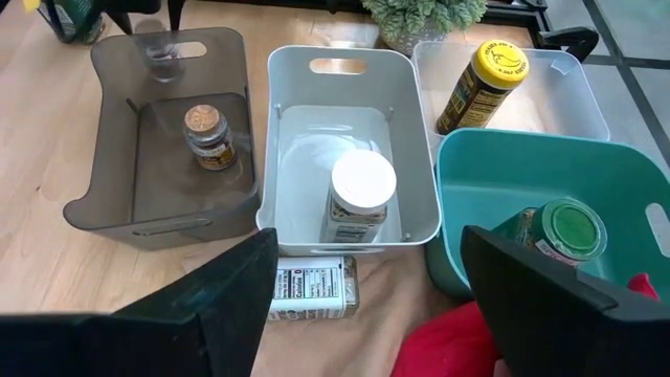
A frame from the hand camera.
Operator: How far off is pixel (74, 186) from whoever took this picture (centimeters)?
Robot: roughly 33.2cm
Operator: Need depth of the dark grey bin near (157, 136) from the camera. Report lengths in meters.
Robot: roughly 0.365m
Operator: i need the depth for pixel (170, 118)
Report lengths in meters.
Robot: roughly 0.376m
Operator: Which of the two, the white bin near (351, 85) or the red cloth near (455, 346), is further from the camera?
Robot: the white bin
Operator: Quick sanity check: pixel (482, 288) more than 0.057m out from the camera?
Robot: yes
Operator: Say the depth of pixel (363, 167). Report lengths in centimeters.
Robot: roughly 23.8cm
